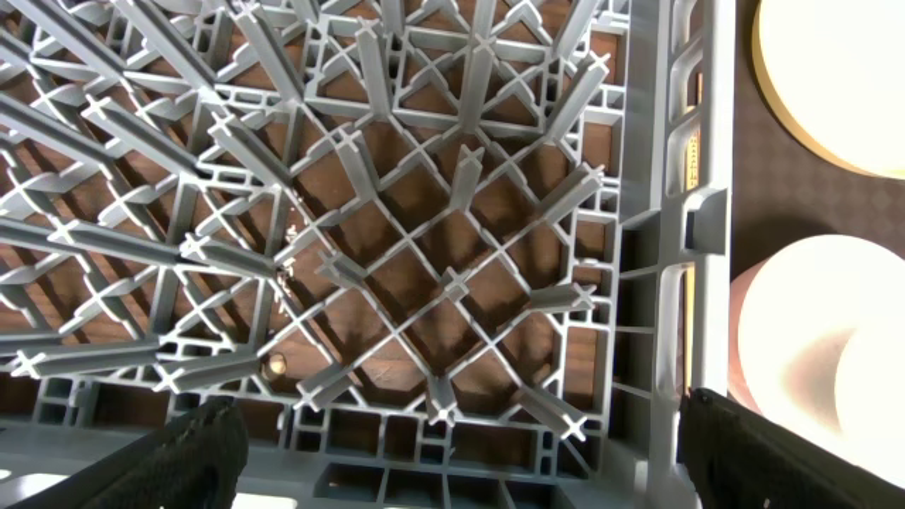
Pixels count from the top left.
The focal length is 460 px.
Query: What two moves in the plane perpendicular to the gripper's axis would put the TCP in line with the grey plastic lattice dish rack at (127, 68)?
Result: left 193mm / up 53mm
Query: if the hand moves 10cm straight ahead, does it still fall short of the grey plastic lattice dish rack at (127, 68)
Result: yes
